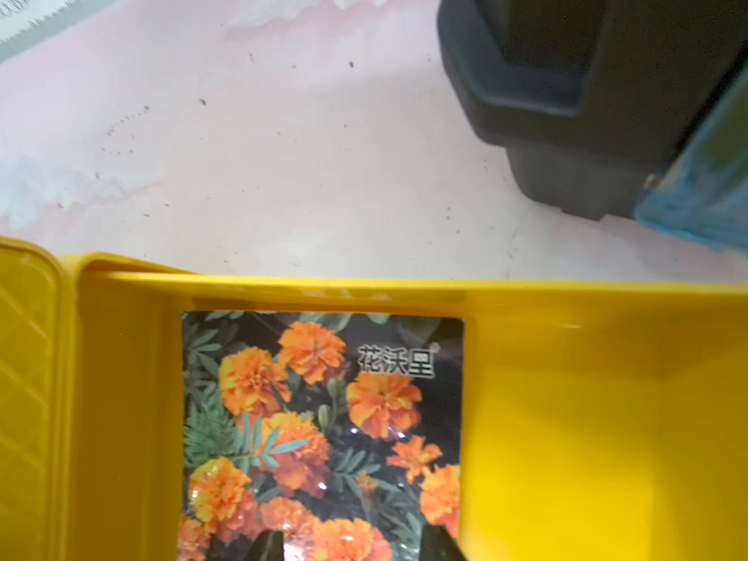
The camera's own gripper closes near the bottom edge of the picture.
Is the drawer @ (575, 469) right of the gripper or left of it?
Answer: Should be right.
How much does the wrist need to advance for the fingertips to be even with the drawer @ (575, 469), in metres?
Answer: 0.048 metres from the fingertips.
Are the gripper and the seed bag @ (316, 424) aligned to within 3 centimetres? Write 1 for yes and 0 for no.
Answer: 1
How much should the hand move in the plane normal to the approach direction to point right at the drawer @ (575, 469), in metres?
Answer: Go 0.087 metres right and 0.022 metres down.
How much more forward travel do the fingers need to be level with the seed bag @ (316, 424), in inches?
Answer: 2.3 inches ahead.
